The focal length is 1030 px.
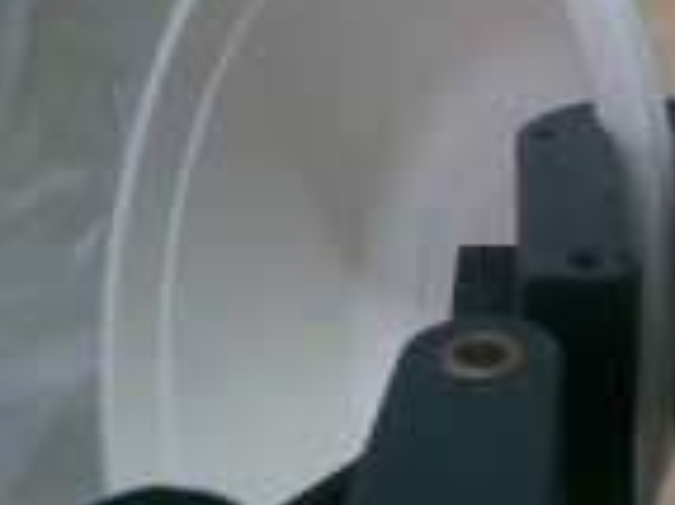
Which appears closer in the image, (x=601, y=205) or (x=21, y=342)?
(x=601, y=205)

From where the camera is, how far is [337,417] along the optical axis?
200 mm

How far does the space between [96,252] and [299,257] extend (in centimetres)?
8.0

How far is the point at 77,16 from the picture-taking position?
0.24m

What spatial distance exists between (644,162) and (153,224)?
0.14 metres

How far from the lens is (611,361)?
79mm

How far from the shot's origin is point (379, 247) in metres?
0.20

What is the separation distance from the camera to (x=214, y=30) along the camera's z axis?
0.666 feet

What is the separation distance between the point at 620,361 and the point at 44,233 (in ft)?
0.67

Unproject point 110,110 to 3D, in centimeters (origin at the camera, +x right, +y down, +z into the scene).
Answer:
(-5.2, -3.4, 25.7)

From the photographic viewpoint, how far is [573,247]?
81 millimetres

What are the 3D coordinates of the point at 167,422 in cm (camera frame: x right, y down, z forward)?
(-3.1, 3.2, 21.3)

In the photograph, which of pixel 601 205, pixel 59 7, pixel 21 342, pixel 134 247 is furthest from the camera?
pixel 21 342

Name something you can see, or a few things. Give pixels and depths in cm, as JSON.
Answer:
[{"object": "white paper bowl", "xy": [328, 205], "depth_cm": 20.6}]

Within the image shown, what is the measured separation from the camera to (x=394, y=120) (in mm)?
199

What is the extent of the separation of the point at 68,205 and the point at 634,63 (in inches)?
7.46

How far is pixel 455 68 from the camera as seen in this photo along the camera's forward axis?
18.9 centimetres

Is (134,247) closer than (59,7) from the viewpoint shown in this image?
Yes
